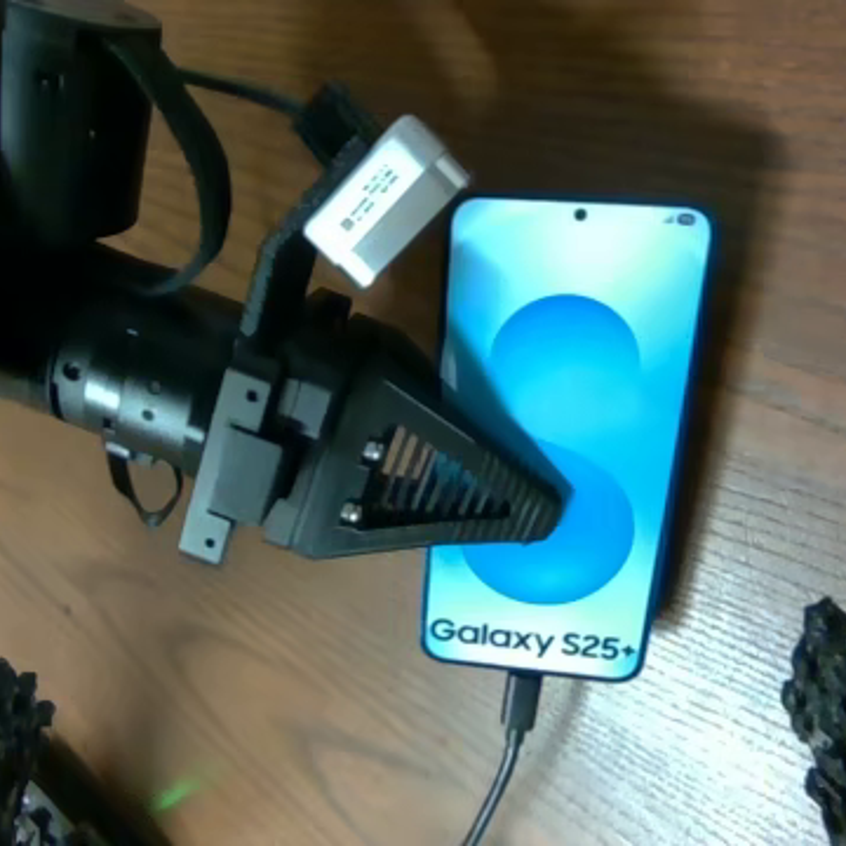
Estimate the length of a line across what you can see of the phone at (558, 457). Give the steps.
Actual size ~ 14.9 cm
Endpoints: (537, 670), (584, 203)
Apparent size = sqrt((584 - 537)**2 + (670 - 203)**2) = 469 px
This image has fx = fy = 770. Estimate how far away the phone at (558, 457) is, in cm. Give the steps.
Distance from the camera = focal length * actual size / apparent size = 770 * 14.9 / 469 = 24.5 cm
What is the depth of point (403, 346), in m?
0.245
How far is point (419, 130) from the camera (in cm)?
19.1
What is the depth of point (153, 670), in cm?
48.2
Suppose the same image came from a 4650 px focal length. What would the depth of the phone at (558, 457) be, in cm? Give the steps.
Distance from the camera = focal length * actual size / apparent size = 4650 * 14.9 / 469 = 147.7 cm
